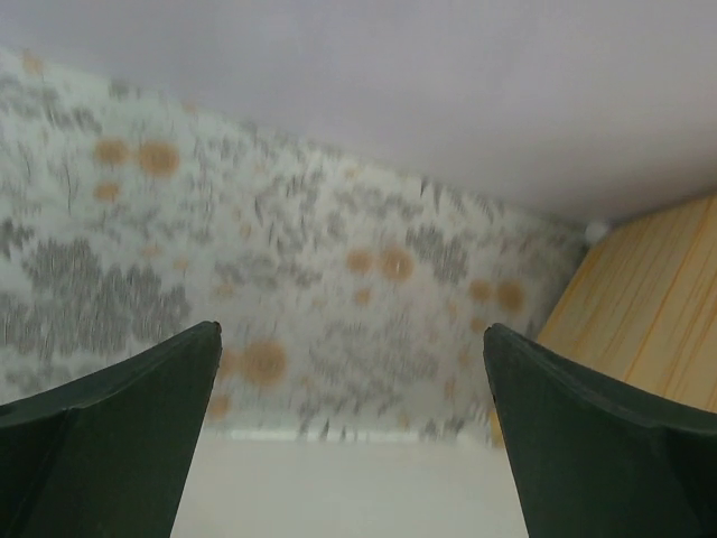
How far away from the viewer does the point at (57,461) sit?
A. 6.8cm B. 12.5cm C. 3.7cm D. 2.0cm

A.

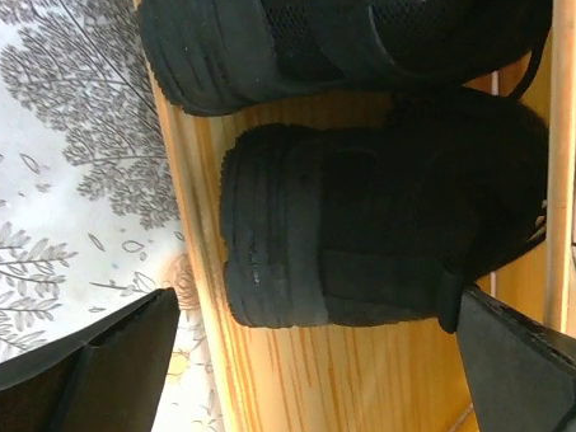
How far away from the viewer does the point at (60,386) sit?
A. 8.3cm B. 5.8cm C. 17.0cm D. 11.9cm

A.

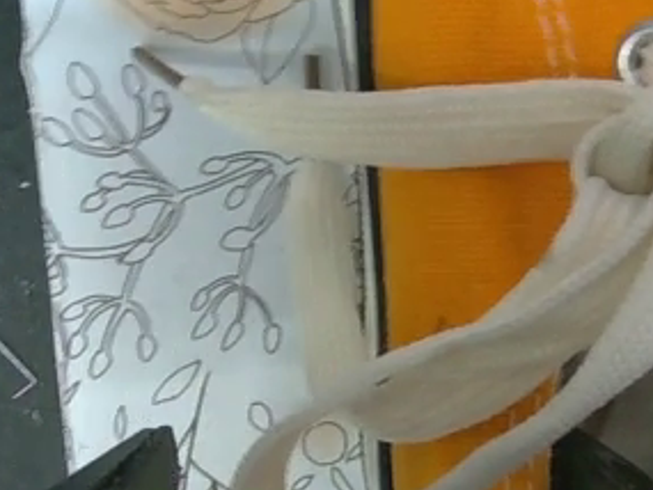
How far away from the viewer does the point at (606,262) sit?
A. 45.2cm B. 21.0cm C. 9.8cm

C.

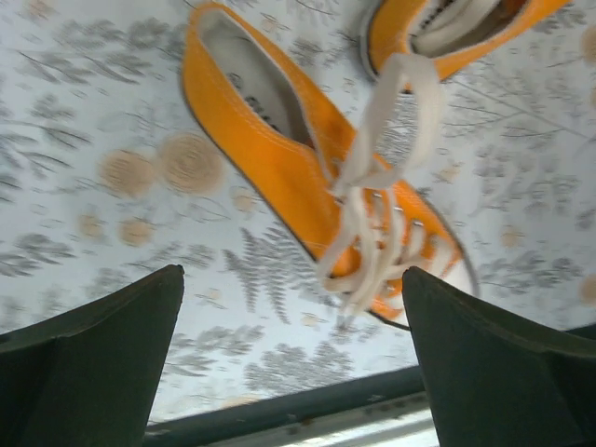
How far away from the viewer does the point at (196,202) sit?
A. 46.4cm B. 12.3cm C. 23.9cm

C.

